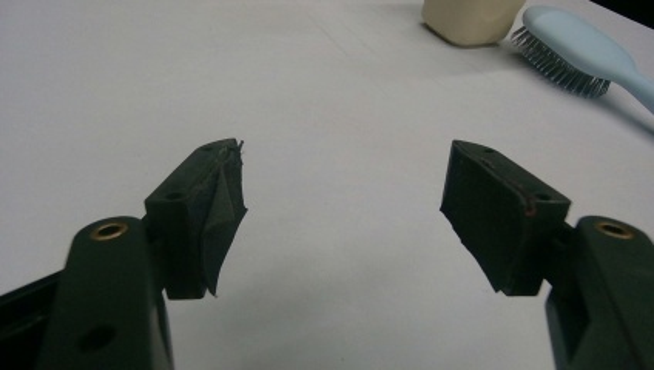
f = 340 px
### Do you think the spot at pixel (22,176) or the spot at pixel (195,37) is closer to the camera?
the spot at pixel (22,176)

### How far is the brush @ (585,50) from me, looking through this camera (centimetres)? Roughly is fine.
30 centimetres

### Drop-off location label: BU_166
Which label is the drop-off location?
BU_166

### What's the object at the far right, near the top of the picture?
It's a hairbrush.

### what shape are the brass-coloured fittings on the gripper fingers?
Round, like small rings

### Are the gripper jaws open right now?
Yes, the jaws are apart with nothing between them.

